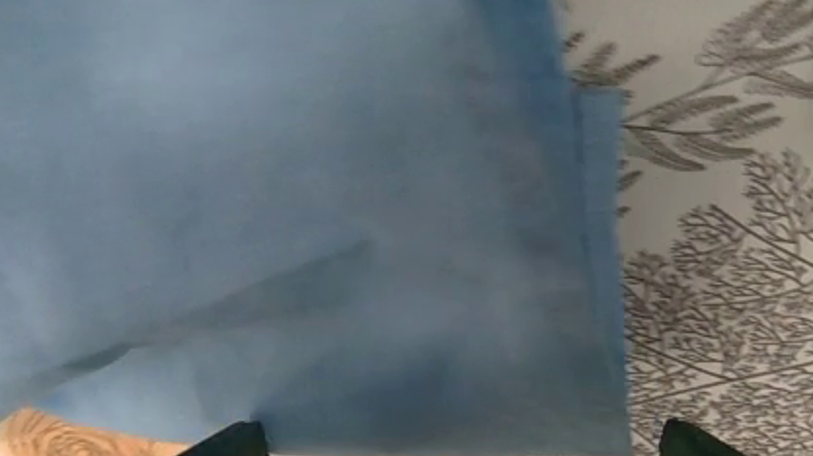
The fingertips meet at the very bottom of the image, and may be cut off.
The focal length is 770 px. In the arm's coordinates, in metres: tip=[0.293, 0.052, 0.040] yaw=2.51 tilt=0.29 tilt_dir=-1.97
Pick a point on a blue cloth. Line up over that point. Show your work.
Blue cloth: pixel (219, 147)
Going straight down, the gripper lands at: (470, 366)
Offset right in the image ≈ -0.048 m
Offset up in the image ≈ 0.049 m
Image right, in the arm's axes = (cos(yaw), sin(yaw)) = (cos(2.51), sin(2.51)) = (-0.807, 0.590)
Image up, in the arm's axes = (-sin(yaw), cos(yaw)) = (-0.590, -0.807)
Move = offset right × image right + offset up × image up = -0.048 × (-0.807, 0.590) + 0.049 × (-0.590, -0.807) = (0.010, -0.068) m
Target = tip + move = (0.293, 0.052) + (0.010, -0.068) = (0.303, -0.016) m
Distance to move = √(0.010² + (-0.068)²) = 0.069 m
Lined up before moving (within 0.02 m)? 0.069 ≥ 0.02, so no
